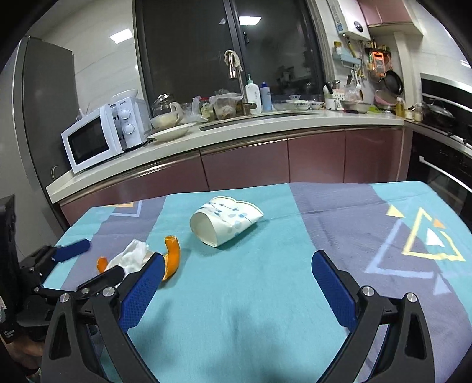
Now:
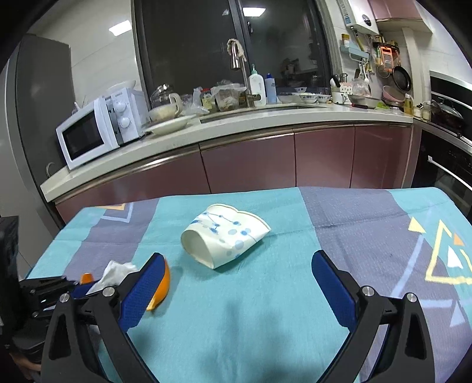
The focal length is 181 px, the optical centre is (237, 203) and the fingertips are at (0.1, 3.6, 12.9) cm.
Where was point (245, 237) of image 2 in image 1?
[242, 218]
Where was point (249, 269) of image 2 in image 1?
[246, 246]
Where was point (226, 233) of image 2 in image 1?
[227, 216]
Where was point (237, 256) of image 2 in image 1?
[236, 234]
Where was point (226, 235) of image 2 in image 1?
[227, 218]
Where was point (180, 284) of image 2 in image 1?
[188, 261]
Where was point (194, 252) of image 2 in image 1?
[200, 234]
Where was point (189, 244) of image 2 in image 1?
[196, 227]
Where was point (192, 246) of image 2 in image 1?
[198, 229]
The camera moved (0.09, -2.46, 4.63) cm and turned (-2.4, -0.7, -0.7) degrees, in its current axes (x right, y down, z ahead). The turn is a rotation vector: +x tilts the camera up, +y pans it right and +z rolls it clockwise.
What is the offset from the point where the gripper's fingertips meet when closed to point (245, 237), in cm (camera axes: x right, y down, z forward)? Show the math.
In image 1: (242, 218)
Lens distortion: small
Without the rotation = (242, 218) rotated by (2.4, 0.7, 0.7) degrees = (244, 210)
Parallax in y = 210 - 237 = -27 px
Pixels from centre = 210 - 203 = 7 px
Depth = (focal length * move down - pixels from centre * move ahead) / parallax = (181 * (-2.46) - 7 * 4.63) / (-27) = (-445.26 - 32.41) / (-27) = -477.67 / (-27) = 17.7 cm
Right of the camera = (x - centre x) * depth / focal length = (245 - 237) * 17.7 / 181 = 0.8 cm
Down from the camera = (y - centre y) * depth / focal length = (237 - 203) * 17.7 / 181 = 3.3 cm
Offset = (right, down, depth) - fingertips = (0.8, 3.3, 17.7) - (0.1, 3.6, 12.9) = (0.7, -0.3, 4.8) cm
If I closed now, would that point be between the fingertips? no
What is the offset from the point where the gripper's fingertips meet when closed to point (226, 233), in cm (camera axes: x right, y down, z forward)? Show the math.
In image 1: (227, 216)
Lens distortion: small
Without the rotation = (227, 216) rotated by (2.4, 0.7, 0.7) degrees = (229, 208)
Parallax in y = 208 - 233 = -25 px
Pixels from centre = 208 - 203 = 5 px
Depth = (focal length * move down - pixels from centre * move ahead) / parallax = (181 * (-2.46) - 5 * 4.63) / (-25) = (-445.26 - 23.15) / (-25) = -468.41 / (-25) = 18.7 cm
Right of the camera = (x - centre x) * depth / focal length = (226 - 237) * 18.7 / 181 = -1.1 cm
Down from the camera = (y - centre y) * depth / focal length = (233 - 203) * 18.7 / 181 = 3.1 cm
Offset = (right, down, depth) - fingertips = (-1.1, 3.1, 18.7) - (0.1, 3.6, 12.9) = (-1.2, -0.5, 5.8) cm
If I closed now, would that point be between the fingertips? no
